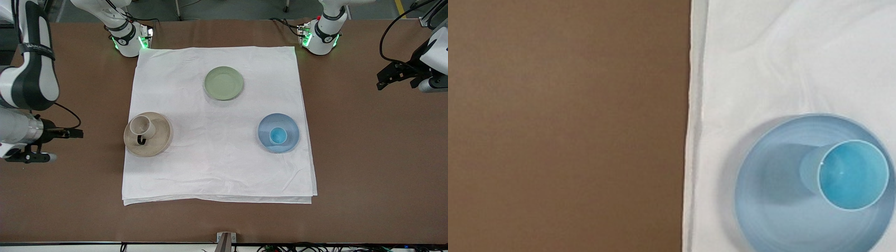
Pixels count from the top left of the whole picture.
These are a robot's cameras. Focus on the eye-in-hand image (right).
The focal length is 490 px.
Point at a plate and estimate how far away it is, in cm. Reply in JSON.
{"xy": [777, 220], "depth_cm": 61.0}
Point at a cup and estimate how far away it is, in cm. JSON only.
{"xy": [854, 176], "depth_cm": 56.8}
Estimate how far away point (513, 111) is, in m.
0.61
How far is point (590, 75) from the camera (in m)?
0.60
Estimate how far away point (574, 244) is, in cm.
63.4
